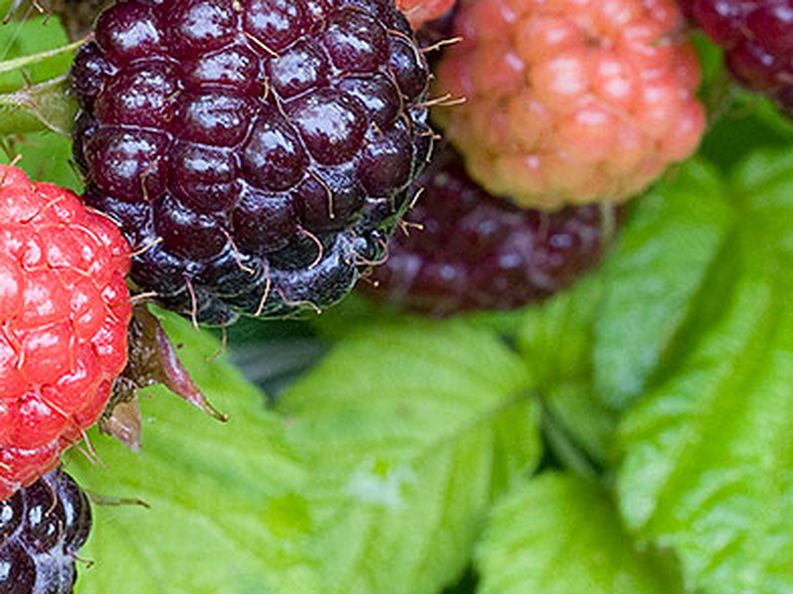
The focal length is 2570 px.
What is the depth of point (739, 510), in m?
0.109
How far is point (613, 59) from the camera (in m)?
0.104
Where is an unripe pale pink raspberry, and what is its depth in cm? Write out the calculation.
Position in the image: (571, 81)
Endpoints: (442, 114), (692, 51)
Size in the image = √((692 − 442)² + (114 − 51)²) = 258 px
Actual size ≈ 1.1 cm
Distance from the camera = focal length × actual size ÷ size in the image = 2570 × 1.1 ÷ 258 = 11.0 cm
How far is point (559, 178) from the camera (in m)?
0.105
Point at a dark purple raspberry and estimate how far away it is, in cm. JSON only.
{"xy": [249, 112], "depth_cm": 8.2}
